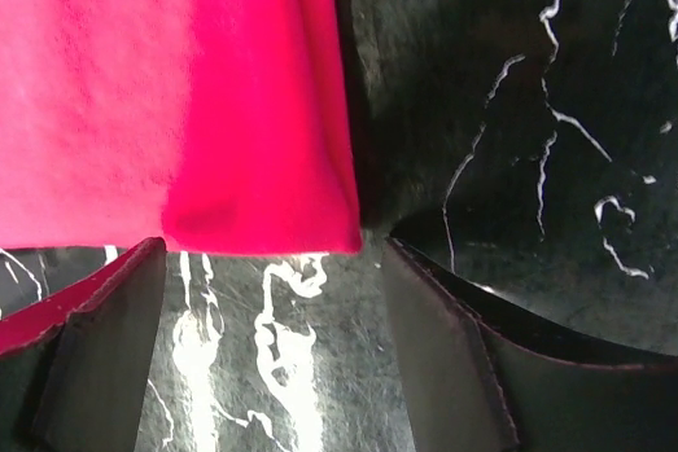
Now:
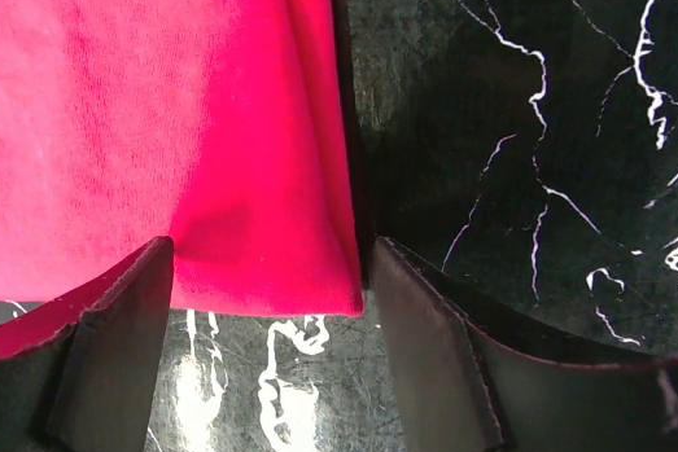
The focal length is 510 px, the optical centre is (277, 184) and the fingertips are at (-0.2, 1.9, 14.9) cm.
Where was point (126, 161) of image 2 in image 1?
[111, 95]
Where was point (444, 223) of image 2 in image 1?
[446, 154]
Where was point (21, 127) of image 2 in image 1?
[0, 64]
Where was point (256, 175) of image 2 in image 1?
[248, 105]
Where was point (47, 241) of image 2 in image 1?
[33, 184]
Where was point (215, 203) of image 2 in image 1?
[206, 138]
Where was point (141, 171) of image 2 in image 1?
[128, 106]
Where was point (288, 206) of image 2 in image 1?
[282, 137]
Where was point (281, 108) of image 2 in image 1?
[275, 30]
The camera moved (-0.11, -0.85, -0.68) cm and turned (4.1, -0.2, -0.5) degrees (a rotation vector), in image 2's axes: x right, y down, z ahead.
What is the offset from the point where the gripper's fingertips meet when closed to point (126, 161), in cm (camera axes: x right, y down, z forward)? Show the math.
Same point in image 1: (111, 95)
Lens distortion: small
With the camera's turn undone = (111, 95) rotated by (-4.1, 0.2, 0.5) degrees = (115, 131)
Parallax in y = 131 - 161 = -30 px
Pixels from centre = 131 - 184 = -53 px
Depth = (focal length × move down - pixels from centre × move ahead) / parallax = (510 × (-0.85) - (-53) × (-0.68)) / (-30) = (-433.5 - 36.04) / (-30) = -469.54 / (-30) = 15.7 cm
Right of the camera = (x - centre x) × depth / focal length = (126 - 277) × 15.7 / 510 = -4.6 cm
Down from the camera = (y - centre y) × depth / focal length = (161 - 184) × 15.7 / 510 = -0.7 cm
From the fingertips = (right, down, depth) - fingertips = (-4.6, -0.7, 15.7) - (-0.2, 1.9, 14.9) = (-4.4, -2.6, 0.8) cm
Between the fingers? no
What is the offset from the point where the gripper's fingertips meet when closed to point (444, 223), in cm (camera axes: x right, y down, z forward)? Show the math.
Same point in image 1: (446, 154)
Lens distortion: small
With the camera's turn undone = (446, 154) rotated by (-4.1, 0.2, 0.5) degrees = (448, 192)
Parallax in y = 192 - 223 = -31 px
Pixels from centre = 192 - 184 = 8 px
Depth = (focal length × move down - pixels from centre × move ahead) / parallax = (510 × (-0.85) - 8 × (-0.68)) / (-31) = (-433.5 - (-5.44)) / (-31) = -428.06 / (-31) = 13.8 cm
Right of the camera = (x - centre x) × depth / focal length = (444 - 277) × 13.8 / 510 = 4.5 cm
Down from the camera = (y - centre y) × depth / focal length = (223 - 184) × 13.8 / 510 = 1.1 cm
From the fingertips = (right, down, depth) - fingertips = (4.5, 1.1, 13.8) - (-0.2, 1.9, 14.9) = (4.7, -0.8, -1.1) cm
Between the fingers? maybe
